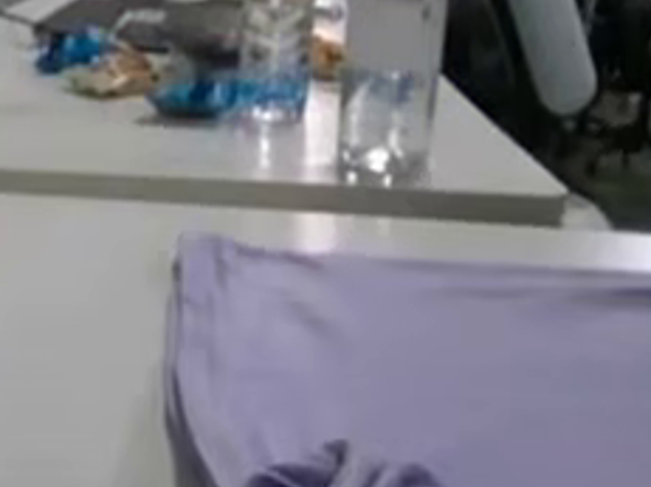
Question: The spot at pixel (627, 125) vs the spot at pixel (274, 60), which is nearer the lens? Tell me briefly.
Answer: That would be the spot at pixel (274, 60).

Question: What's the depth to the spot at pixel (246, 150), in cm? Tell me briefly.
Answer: About 69.3 cm.

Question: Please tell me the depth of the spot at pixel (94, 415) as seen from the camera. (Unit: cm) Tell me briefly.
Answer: Its depth is about 34.0 cm.

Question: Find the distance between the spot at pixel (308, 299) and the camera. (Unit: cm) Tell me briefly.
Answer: Roughly 42.2 cm from the viewpoint.

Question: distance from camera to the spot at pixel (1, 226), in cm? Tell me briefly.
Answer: Around 51.3 cm.

